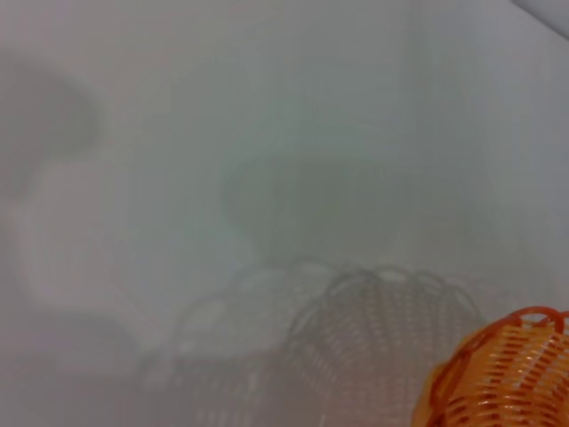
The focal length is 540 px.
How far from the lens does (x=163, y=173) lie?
0.20m

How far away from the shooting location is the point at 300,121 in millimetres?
246

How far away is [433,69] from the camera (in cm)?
31.4

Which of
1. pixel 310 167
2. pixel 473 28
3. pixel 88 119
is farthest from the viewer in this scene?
pixel 473 28

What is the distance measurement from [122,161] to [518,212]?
0.853 feet

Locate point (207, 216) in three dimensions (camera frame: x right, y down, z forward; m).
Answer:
(-0.027, 0.000, 0.208)

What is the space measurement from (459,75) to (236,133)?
0.568 ft

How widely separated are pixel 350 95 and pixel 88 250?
0.494ft

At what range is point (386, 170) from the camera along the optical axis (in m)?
0.28

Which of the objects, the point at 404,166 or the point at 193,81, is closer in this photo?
the point at 193,81

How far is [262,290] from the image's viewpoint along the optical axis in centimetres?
21.9

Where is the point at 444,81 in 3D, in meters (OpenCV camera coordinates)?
(0.098, -0.079, 0.320)

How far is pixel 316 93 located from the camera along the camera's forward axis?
255 mm

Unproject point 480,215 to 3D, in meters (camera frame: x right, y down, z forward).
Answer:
(0.119, 0.000, 0.320)

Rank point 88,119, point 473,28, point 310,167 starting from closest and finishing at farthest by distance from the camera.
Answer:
point 88,119
point 310,167
point 473,28

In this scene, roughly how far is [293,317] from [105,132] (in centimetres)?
10.4

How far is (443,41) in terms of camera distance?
326 millimetres

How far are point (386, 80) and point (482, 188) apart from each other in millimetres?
94

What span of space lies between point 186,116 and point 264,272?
0.07 meters

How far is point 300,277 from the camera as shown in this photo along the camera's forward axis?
0.759 ft

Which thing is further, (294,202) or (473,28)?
(473,28)

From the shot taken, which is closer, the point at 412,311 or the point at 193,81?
the point at 193,81

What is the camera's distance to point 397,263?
0.887 ft
